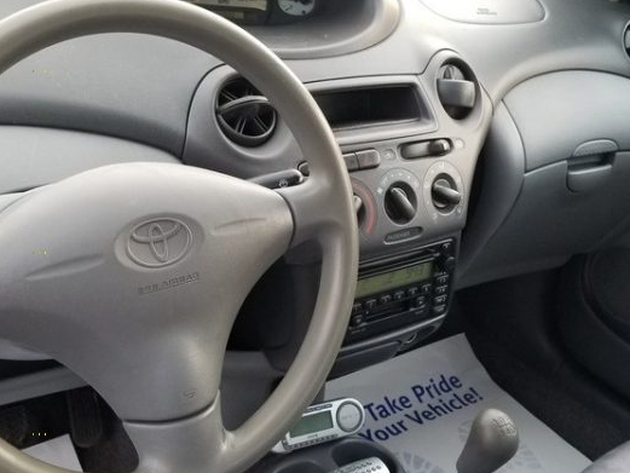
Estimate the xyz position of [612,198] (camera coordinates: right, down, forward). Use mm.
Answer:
(573, -72, 1714)

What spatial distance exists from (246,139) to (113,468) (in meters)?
0.80

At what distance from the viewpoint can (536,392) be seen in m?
2.10

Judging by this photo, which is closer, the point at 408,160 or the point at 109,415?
the point at 408,160

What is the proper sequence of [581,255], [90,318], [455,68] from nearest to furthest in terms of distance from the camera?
[90,318] < [455,68] < [581,255]

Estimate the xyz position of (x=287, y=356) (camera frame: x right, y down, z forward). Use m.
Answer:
(-0.04, 0.18, 1.36)

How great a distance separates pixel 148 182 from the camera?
0.86 m

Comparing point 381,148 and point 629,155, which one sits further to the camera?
point 629,155

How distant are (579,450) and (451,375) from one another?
13.6 inches

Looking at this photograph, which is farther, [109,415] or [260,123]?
[109,415]

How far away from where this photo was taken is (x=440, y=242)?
1.45m

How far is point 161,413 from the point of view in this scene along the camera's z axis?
857mm

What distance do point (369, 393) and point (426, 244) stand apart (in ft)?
2.38

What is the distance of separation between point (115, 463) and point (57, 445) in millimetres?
111

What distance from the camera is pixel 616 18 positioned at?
179 cm

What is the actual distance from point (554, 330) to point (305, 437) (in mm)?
731

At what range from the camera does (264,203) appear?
93cm

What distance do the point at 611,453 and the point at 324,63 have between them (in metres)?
0.71

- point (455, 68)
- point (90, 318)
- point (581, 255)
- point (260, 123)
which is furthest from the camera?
point (581, 255)

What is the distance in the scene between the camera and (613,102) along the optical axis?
1.66m

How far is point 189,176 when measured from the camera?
34.9 inches

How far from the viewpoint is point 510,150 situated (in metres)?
1.50

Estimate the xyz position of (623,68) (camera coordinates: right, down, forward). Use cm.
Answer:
(60, -33, 174)
